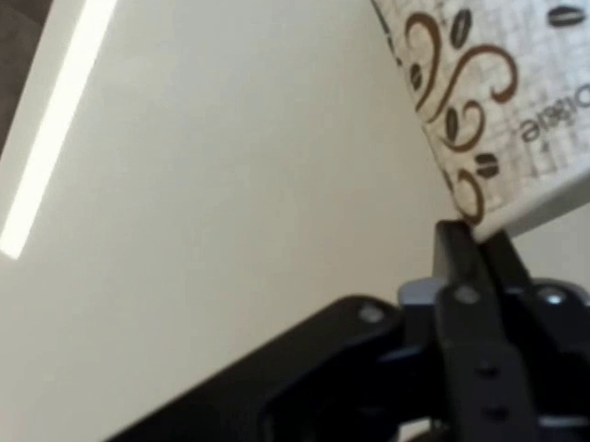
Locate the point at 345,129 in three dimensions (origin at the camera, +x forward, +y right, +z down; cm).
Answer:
(26.7, 2.0, -3.6)

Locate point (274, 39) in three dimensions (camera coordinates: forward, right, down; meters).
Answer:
(0.263, -0.008, -0.070)

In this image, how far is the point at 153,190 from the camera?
1.017ft

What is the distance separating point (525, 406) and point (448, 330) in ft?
0.085

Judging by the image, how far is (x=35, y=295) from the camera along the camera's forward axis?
361 millimetres

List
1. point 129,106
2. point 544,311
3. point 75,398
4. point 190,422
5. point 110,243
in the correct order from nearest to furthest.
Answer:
point 190,422 → point 544,311 → point 129,106 → point 110,243 → point 75,398

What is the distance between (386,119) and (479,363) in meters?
0.171

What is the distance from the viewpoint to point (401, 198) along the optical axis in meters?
0.271

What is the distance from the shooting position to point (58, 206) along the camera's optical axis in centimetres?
33.3

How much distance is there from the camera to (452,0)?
136 millimetres

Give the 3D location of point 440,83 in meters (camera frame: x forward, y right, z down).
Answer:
(0.140, 0.031, -0.029)

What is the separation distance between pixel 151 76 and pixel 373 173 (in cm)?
10.1

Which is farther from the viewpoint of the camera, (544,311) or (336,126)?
(336,126)

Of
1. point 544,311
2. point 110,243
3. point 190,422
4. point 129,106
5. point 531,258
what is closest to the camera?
point 190,422

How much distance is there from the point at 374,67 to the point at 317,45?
24mm

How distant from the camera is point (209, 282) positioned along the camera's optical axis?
320mm

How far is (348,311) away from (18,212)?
26.5 centimetres

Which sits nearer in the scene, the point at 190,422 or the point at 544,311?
the point at 190,422

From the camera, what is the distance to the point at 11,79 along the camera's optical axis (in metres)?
1.413

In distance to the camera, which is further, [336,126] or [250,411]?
[336,126]

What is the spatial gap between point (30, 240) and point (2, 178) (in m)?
0.033

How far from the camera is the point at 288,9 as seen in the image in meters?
0.256

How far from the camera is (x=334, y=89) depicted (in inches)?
10.34
